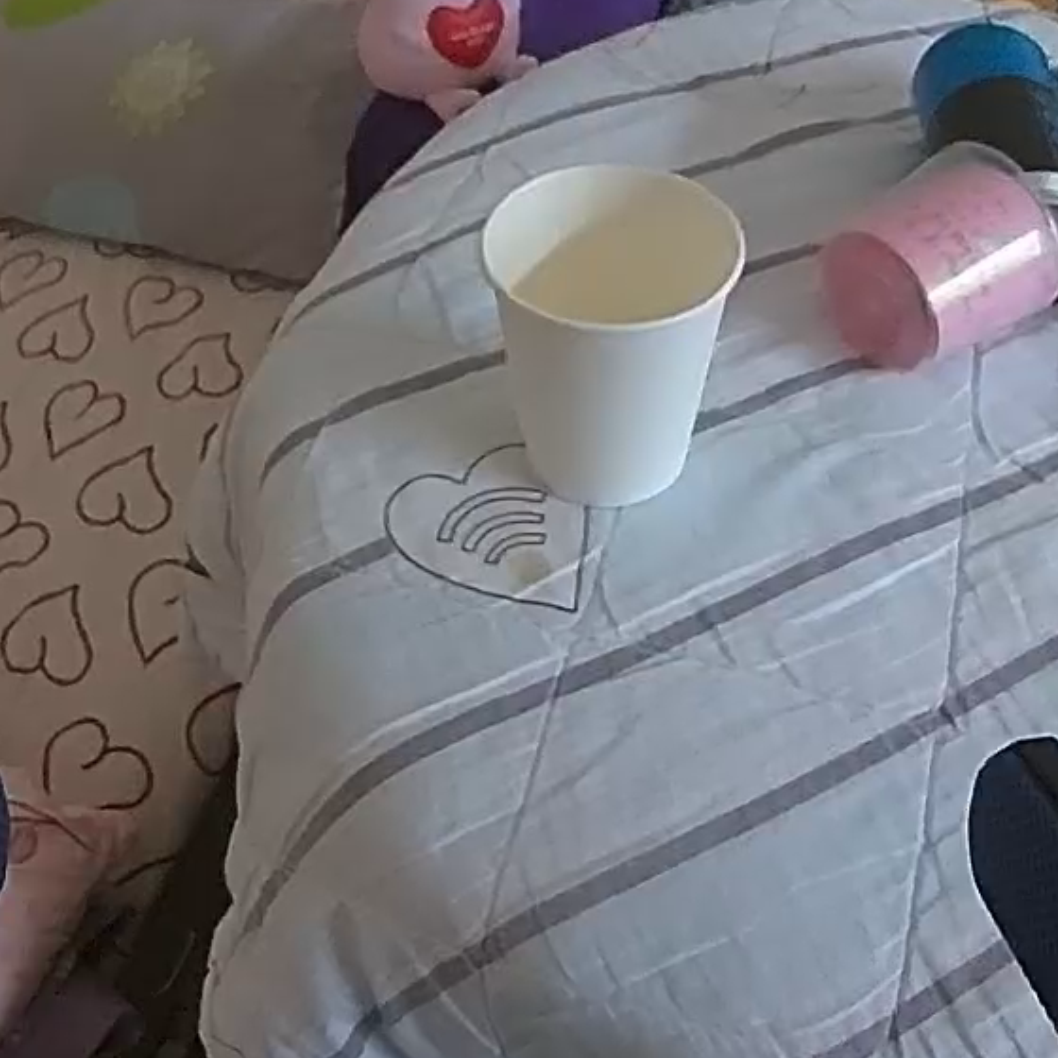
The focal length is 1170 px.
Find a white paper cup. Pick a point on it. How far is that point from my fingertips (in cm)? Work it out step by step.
Where the fingertips would meet: pixel (480, 718), depth: about 13.1 cm
White paper cup: pixel (616, 267), depth: about 35.0 cm
Forward = object depth - fingertip depth = 35.0 - 13.1 = 21.9 cm
Right of the fingertips: about 4.1 cm
Down from the fingertips: about -7.9 cm
Total distance = sqrt(forward^2 + right^2 + down^2) = sqrt(21.9^2 + 4.1^2 + (-7.9)^2) = 23.6 cm
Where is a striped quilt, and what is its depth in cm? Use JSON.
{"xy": [605, 854], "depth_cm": 28.8}
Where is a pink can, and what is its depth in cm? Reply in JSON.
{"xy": [953, 257], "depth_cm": 36.3}
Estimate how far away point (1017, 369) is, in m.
0.391
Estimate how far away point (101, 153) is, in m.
1.158
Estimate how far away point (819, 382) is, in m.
0.394
